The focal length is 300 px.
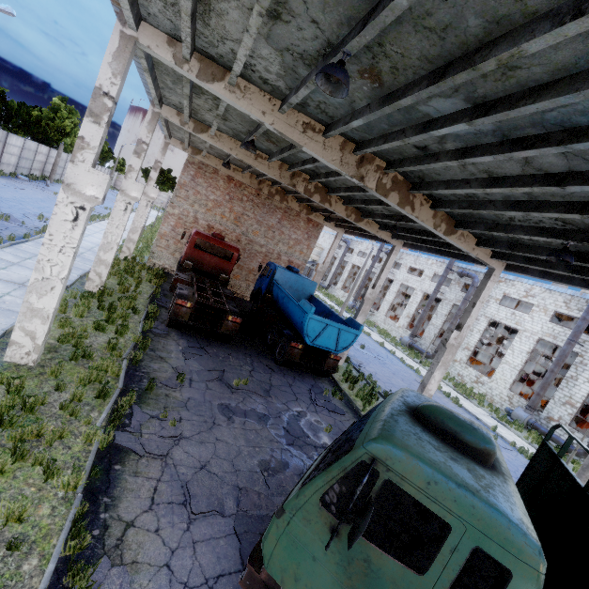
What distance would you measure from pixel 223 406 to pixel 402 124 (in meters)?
8.63

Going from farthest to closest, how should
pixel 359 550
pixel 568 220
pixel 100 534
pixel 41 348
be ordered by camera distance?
pixel 41 348
pixel 568 220
pixel 100 534
pixel 359 550

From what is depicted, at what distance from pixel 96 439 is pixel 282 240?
18198 millimetres

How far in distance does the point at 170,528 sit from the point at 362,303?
13.9m

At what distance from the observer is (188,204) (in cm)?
1977

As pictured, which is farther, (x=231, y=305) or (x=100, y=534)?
(x=231, y=305)

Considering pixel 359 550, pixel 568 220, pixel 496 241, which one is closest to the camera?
pixel 359 550

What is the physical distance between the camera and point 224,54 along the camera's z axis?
243 inches

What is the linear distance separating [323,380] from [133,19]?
13.5m

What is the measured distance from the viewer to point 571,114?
13.8 ft

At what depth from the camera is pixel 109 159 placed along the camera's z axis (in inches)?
2607

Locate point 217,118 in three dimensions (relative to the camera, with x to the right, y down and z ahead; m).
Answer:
(-2.51, -5.73, 9.77)

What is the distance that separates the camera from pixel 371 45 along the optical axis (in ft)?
14.3

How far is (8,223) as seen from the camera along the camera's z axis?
1598 centimetres

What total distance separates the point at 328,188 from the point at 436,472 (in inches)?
529

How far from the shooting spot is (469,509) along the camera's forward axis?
9.46 feet

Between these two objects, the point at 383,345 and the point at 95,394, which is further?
the point at 383,345

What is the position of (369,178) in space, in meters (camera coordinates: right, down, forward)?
(2.16, -3.32, 8.60)

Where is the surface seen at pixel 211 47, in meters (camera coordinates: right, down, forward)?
(-1.69, -5.05, 6.11)

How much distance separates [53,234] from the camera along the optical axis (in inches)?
260

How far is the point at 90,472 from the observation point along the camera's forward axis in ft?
17.9

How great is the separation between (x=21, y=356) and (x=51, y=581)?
5.10 m

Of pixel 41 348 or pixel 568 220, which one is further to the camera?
pixel 41 348
